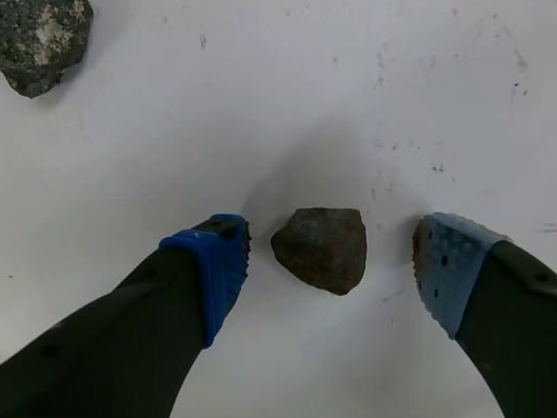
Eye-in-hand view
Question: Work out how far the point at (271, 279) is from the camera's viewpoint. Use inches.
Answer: 4.9 in

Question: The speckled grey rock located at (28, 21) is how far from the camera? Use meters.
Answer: 0.089 m

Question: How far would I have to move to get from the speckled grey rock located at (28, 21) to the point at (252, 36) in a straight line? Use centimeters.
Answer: 4.7 cm

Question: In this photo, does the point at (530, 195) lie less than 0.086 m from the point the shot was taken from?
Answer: no

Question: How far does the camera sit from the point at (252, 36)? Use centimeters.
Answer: 10.1 cm

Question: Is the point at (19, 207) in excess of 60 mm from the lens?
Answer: yes

